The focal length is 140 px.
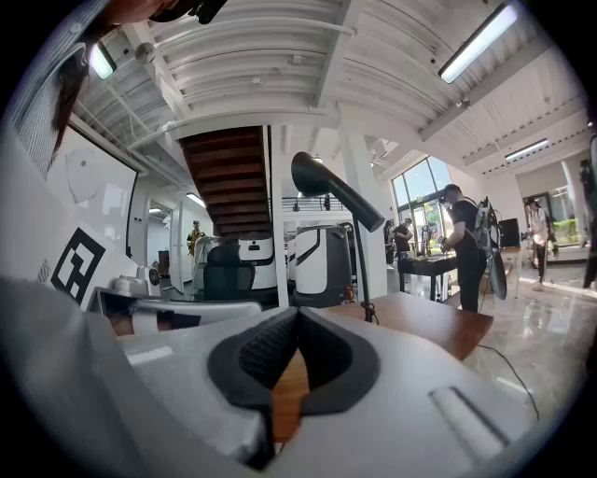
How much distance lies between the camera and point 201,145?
5.345 ft

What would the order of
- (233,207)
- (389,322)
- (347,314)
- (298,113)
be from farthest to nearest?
(233,207) → (298,113) → (347,314) → (389,322)

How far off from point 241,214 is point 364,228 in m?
2.542

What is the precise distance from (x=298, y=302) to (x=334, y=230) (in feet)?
3.249

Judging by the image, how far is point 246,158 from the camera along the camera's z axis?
1.976m

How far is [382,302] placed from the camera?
0.708 metres

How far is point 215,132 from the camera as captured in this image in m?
1.616

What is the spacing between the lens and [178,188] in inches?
102.09

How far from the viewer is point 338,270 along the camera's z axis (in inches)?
65.28

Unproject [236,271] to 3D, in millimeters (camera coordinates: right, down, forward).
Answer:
(-490, 255, 1025)

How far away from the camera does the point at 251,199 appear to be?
252.7 centimetres

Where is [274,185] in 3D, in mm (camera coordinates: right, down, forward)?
(-265, -566, 1436)

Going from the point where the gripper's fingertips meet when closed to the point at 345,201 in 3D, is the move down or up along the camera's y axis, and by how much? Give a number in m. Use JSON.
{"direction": "up", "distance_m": 0.141}

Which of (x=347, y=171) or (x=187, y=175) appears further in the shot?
(x=187, y=175)

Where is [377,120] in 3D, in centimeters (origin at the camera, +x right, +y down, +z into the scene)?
(114.2, -172.6, 155.2)

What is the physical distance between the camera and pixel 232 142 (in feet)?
5.702

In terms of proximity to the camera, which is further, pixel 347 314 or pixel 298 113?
pixel 298 113

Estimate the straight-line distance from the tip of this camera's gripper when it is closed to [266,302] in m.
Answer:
2.047

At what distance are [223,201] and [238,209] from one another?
352 millimetres

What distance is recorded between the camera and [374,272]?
1.240 metres

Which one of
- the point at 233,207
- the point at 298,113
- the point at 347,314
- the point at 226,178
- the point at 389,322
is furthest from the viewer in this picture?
the point at 233,207

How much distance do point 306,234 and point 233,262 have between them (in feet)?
3.156

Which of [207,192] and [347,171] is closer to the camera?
[347,171]

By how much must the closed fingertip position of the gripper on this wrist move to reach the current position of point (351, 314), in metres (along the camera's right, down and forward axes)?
(0.269, 0.331, 0.533)

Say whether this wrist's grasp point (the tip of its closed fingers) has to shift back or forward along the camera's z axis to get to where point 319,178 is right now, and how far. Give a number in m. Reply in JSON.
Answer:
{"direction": "forward", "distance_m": 0.248}

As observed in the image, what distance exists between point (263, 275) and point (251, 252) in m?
0.386

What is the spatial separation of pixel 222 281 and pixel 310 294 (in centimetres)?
101.2
